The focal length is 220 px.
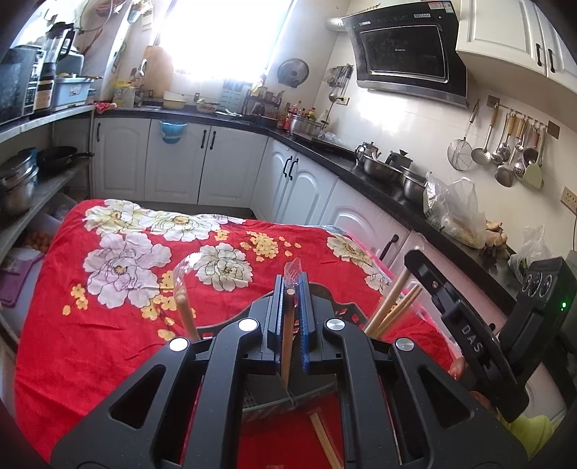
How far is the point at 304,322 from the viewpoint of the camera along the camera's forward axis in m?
0.08

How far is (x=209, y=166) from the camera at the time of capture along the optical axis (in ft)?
4.61

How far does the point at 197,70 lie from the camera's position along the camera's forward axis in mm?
1415

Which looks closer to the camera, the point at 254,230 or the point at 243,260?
the point at 243,260

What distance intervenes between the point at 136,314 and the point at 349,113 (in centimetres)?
180.4

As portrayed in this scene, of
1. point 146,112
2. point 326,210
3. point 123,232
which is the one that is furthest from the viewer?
point 146,112

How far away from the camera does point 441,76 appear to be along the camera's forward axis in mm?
727

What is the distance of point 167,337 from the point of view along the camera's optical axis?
9.21 inches

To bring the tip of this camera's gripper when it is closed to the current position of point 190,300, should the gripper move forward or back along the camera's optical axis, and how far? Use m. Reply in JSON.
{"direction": "forward", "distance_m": 0.168}

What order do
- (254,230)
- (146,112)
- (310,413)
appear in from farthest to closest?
(146,112), (254,230), (310,413)

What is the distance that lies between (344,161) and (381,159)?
1.552 feet

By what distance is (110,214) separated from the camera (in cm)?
35.7

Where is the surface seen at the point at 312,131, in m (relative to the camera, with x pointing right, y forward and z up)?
(0.165, 1.422, 0.676)

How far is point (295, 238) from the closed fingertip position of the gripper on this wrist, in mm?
409

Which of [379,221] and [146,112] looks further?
[146,112]

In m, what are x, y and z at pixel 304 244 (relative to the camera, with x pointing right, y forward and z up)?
(0.039, 0.532, -0.033)

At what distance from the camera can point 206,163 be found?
1.38 meters

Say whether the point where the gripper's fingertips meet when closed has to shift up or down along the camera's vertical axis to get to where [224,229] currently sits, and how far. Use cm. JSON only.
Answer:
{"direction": "up", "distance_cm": 3.5}

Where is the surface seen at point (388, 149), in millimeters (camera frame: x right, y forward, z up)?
(634, 1233, 504)

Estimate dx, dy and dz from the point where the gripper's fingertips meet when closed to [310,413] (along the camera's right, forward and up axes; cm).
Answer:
(2.8, 7.1, -18.8)

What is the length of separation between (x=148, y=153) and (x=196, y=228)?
44.58 inches

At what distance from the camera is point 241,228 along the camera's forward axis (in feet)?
1.63

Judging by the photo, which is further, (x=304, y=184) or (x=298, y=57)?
(x=298, y=57)

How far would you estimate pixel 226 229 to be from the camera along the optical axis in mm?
469

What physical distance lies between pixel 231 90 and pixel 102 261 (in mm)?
1844

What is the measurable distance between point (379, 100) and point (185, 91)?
1.53 metres

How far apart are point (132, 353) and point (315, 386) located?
0.22 meters
